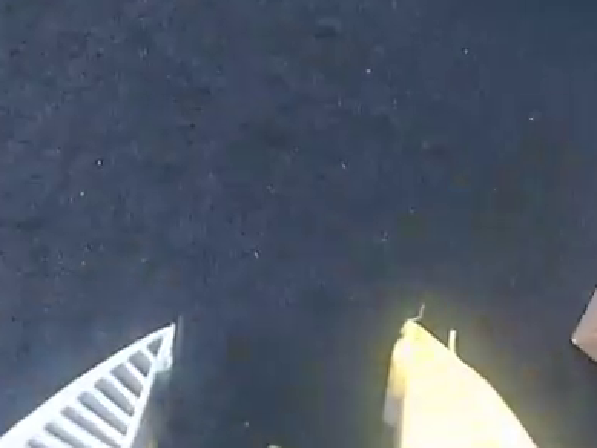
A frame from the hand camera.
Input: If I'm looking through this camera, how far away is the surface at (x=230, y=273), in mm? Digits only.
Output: 195
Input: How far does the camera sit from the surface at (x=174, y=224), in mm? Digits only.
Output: 196
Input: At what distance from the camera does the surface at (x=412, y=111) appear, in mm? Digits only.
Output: 243
